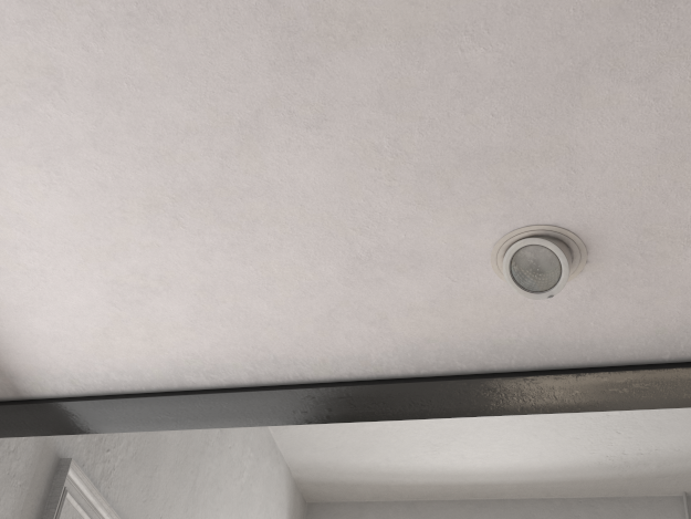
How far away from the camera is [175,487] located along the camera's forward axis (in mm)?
4603

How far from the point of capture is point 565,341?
210 cm

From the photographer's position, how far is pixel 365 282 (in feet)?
6.63

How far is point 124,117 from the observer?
1757mm

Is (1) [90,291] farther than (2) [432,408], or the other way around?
(2) [432,408]

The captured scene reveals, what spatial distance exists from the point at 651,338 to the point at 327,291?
67 centimetres

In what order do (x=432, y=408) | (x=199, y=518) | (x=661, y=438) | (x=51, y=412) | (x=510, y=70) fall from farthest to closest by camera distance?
(x=661, y=438) → (x=199, y=518) → (x=51, y=412) → (x=432, y=408) → (x=510, y=70)

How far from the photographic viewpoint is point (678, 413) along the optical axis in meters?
5.56

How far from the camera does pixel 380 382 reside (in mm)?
2256

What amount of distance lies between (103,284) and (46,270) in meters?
0.12

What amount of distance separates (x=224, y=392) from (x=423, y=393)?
1.57 ft

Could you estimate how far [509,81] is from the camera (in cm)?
164

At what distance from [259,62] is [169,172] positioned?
316 millimetres

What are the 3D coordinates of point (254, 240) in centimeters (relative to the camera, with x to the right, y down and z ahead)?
(-18, -4, 196)

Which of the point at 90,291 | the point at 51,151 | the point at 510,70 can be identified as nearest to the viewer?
the point at 510,70

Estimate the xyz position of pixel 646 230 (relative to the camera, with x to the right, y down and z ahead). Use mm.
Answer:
(547, -50, 1851)

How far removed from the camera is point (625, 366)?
7.02 ft

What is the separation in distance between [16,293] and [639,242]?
1.32m

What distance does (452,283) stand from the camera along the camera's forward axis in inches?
78.8

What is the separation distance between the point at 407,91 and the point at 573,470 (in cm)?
488

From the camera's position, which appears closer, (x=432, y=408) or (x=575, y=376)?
(x=575, y=376)

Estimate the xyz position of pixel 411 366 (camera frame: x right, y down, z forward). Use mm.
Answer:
(149, 242, 2216)

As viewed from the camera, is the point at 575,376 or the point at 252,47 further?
the point at 575,376
